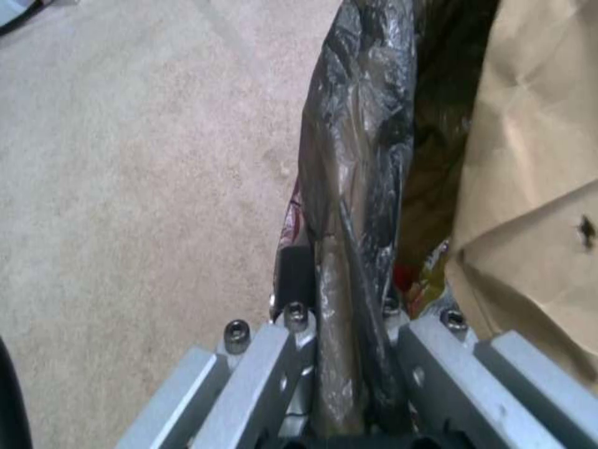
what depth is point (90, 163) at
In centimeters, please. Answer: It's about 64.6 centimeters away.
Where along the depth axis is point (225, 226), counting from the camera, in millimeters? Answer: Its depth is about 567 millimeters.
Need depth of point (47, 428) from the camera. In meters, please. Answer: I'd estimate 0.440 meters.
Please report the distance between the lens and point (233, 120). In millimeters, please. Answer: Around 679 millimeters.
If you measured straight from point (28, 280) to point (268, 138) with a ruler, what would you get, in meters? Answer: Around 0.487 meters, point to point.
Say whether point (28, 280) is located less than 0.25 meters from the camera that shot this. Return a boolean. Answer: False
